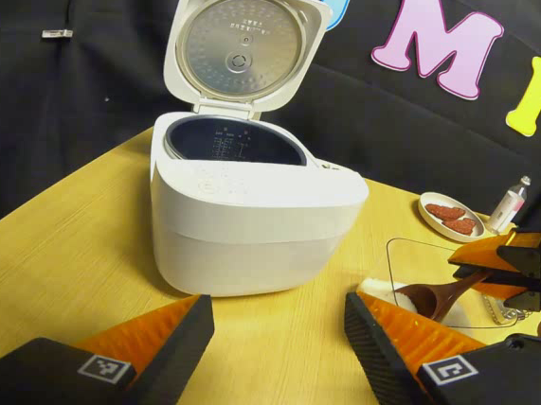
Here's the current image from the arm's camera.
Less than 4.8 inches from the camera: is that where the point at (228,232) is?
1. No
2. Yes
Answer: 1
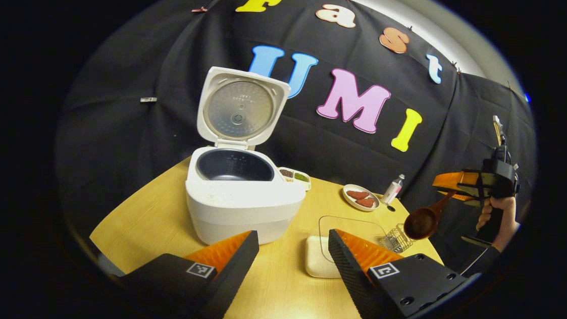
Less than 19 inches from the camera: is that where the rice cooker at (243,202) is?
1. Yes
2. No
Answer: 1
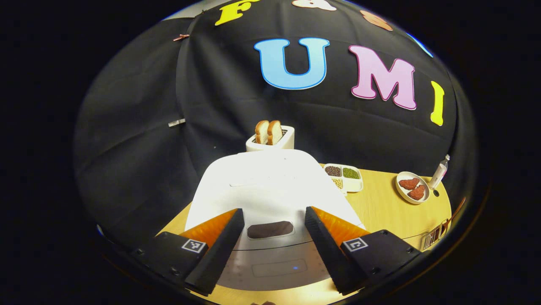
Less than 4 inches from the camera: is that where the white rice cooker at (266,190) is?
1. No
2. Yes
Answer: 1
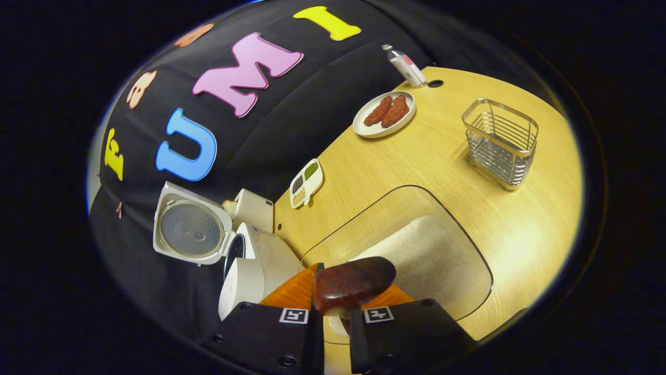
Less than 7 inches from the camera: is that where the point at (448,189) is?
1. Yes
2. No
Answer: 2
